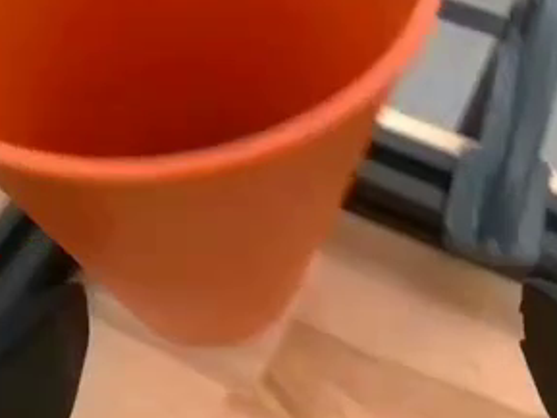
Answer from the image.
What's the distance to the surface at <502, 282> from the camera position?

177 mm

Find the depth of the surface at <338, 10>.

119 mm

Determine whether the orange cup at <160, 83> or the surface at <51, 409> is closer to the camera.

The surface at <51, 409>

Looking at this photo, what's the depth of the surface at <243, 224>?

94 mm

The surface at <60, 72> further away than the surface at <436, 193>? Yes or no?

No

